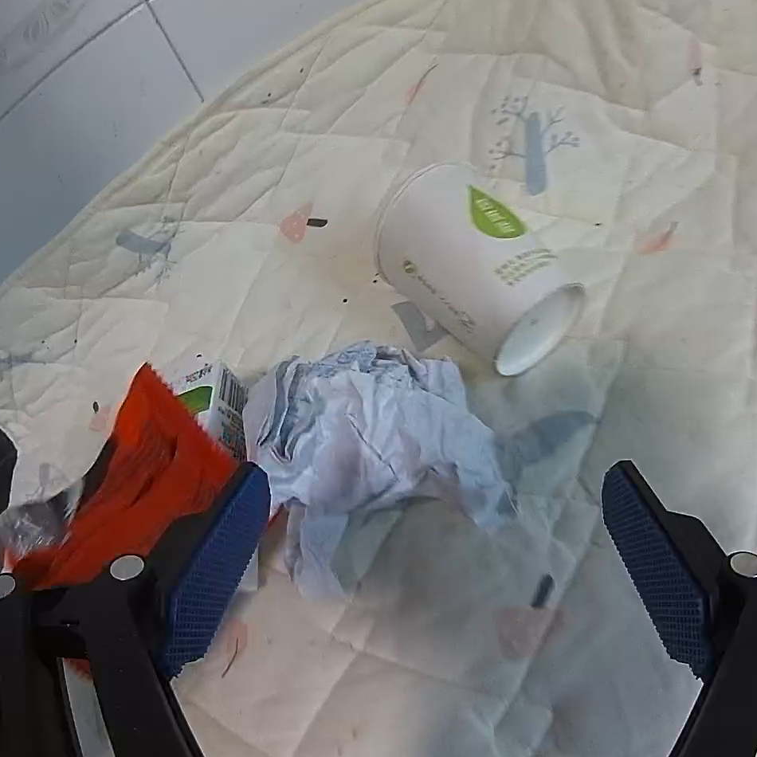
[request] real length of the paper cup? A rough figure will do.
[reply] 10 cm
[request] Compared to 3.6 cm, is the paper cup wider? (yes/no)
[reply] yes
